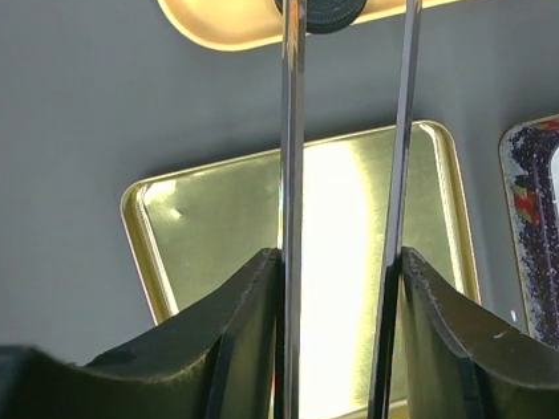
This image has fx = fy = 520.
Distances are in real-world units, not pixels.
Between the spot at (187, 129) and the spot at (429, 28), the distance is 13.5 centimetres.
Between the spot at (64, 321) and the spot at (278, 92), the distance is 17.5 centimetres.
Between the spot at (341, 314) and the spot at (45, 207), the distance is 17.1 centimetres.
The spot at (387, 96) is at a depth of 26.7 centimetres.
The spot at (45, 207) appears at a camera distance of 28.8 centimetres.
